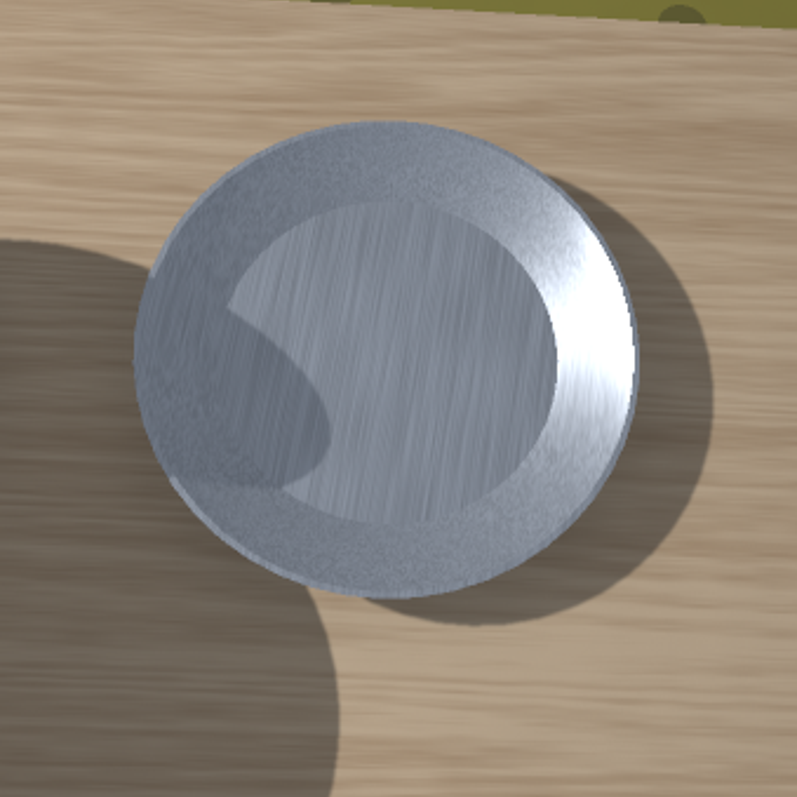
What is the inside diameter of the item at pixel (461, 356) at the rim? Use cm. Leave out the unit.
15.2

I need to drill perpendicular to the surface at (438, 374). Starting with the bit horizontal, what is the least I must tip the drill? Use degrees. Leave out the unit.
90

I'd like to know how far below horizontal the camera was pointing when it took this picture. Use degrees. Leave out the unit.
73

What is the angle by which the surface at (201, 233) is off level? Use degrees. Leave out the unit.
31

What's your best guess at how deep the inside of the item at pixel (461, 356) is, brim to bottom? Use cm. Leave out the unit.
1.2

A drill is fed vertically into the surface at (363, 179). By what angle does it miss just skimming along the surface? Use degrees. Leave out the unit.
62

